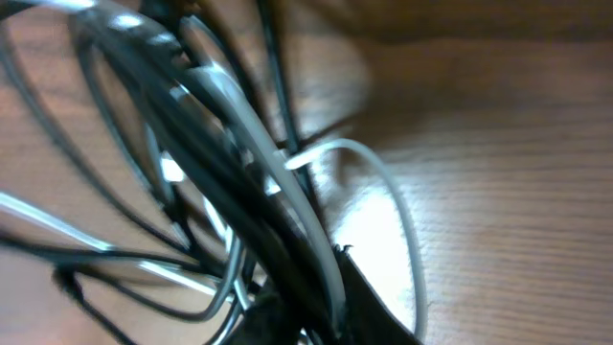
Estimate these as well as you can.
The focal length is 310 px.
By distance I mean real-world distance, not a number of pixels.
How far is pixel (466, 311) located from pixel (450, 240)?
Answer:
approx 1.5 inches
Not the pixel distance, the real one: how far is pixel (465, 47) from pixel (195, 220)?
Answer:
They're about 5.1 inches apart.
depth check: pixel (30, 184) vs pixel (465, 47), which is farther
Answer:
Pixel (30, 184) is further away.
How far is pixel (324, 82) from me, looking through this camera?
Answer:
Depth: 4.2 inches.
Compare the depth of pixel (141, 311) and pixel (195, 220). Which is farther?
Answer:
pixel (141, 311)
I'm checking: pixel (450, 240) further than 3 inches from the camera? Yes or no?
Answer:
yes
